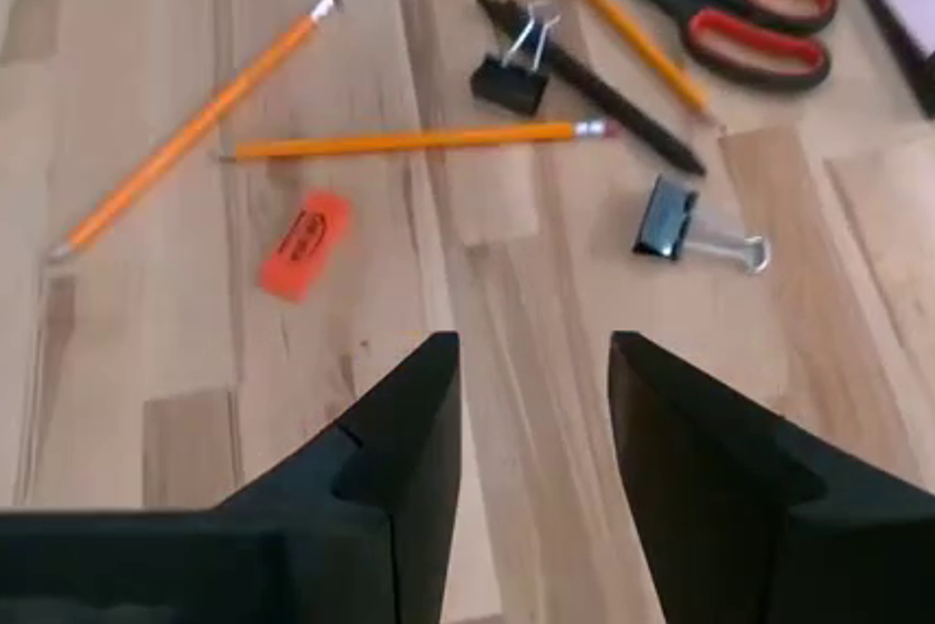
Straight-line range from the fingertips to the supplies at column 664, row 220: 20 cm.
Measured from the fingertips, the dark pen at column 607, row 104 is 24 cm away.
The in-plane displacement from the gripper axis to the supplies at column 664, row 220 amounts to 7 cm right and 4 cm down.
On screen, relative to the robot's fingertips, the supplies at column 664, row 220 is higher.
